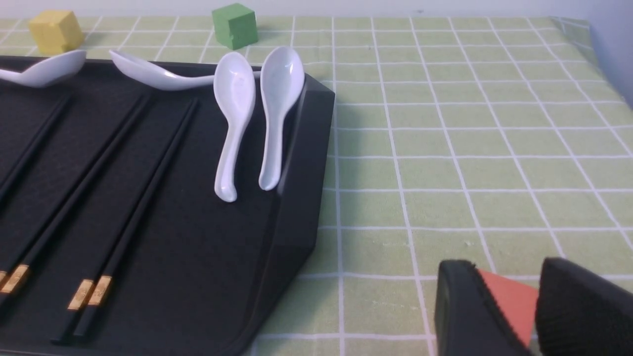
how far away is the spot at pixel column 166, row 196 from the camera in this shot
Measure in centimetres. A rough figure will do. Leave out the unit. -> 35
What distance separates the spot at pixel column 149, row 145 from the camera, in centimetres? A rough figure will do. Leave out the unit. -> 39
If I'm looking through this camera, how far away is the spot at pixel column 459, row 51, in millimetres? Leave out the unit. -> 512
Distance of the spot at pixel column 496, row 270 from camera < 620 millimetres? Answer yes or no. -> Yes.
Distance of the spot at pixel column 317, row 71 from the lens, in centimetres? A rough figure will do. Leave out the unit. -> 49
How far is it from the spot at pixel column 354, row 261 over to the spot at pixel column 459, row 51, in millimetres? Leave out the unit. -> 323
